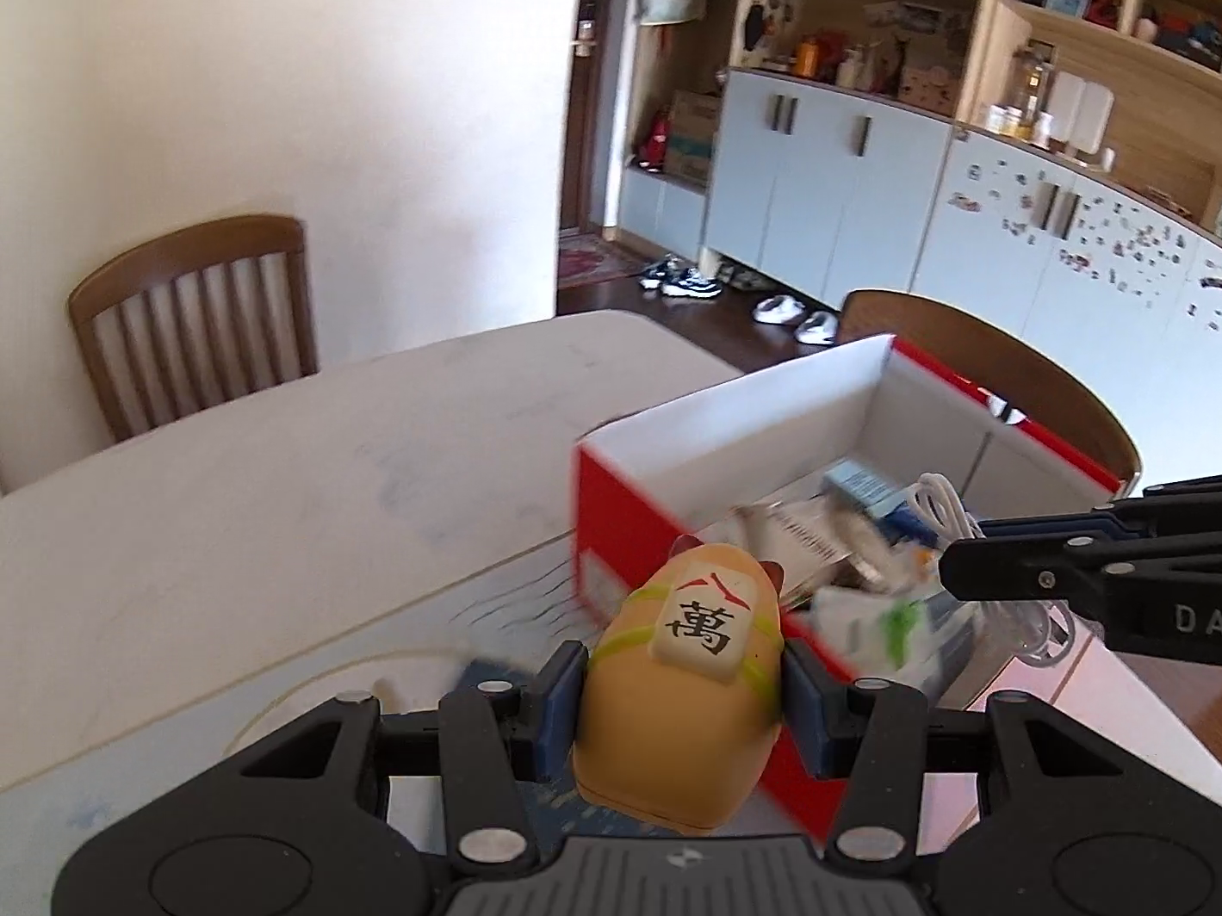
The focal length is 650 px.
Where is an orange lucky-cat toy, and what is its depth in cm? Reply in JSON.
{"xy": [681, 683], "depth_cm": 12.4}
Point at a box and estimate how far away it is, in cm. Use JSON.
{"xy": [696, 112], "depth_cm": 238.6}
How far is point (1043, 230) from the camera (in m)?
1.549
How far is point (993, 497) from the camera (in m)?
0.438
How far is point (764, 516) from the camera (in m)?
0.374
